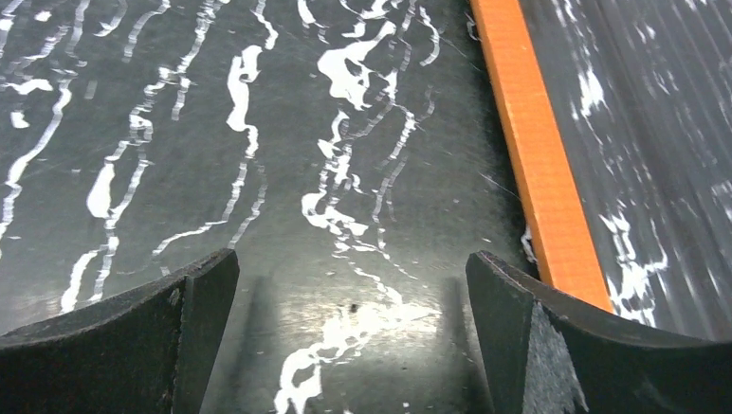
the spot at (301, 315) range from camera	16.8 cm
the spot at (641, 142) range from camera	19.2 cm
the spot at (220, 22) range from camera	22.8 cm
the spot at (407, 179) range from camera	19.0 cm
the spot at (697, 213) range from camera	17.9 cm
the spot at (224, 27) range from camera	22.6 cm
